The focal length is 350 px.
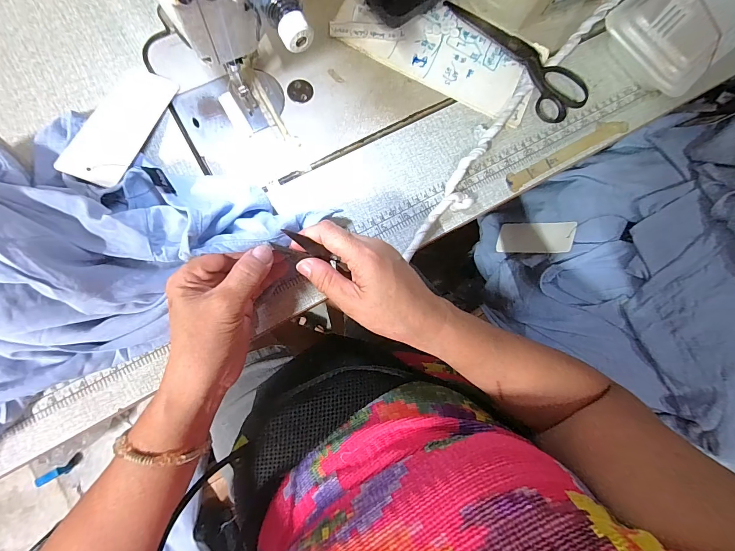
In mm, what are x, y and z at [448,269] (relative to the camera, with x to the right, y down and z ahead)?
(246, -19, 1050)

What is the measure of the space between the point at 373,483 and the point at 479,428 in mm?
108

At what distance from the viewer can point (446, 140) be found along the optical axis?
1.141ft

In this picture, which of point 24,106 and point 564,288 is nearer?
point 24,106

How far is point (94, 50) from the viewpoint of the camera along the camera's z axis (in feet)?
1.045

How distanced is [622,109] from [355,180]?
304 millimetres

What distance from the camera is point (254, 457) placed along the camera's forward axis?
0.321 meters

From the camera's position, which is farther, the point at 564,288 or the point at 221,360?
the point at 564,288

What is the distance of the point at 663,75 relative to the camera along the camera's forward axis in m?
0.352

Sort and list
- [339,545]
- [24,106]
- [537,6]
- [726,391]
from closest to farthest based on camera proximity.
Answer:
[339,545] < [24,106] < [537,6] < [726,391]

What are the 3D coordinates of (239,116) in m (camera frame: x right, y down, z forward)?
(-0.121, -0.150, 0.326)

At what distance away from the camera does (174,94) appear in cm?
32.3

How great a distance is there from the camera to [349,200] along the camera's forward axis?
32.9 centimetres

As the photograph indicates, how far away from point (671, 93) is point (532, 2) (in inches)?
6.82

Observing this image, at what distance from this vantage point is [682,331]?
0.414 meters

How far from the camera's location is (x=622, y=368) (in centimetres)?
48.3

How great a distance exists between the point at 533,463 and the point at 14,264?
1.203 feet

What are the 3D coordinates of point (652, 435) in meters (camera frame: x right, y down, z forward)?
(0.211, 0.118, 0.257)

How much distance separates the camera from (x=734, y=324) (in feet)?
1.270

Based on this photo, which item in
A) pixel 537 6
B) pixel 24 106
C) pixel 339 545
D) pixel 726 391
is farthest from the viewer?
pixel 726 391

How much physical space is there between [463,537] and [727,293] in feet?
1.373

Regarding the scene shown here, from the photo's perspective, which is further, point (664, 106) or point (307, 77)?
point (664, 106)

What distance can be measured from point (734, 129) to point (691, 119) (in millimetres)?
46
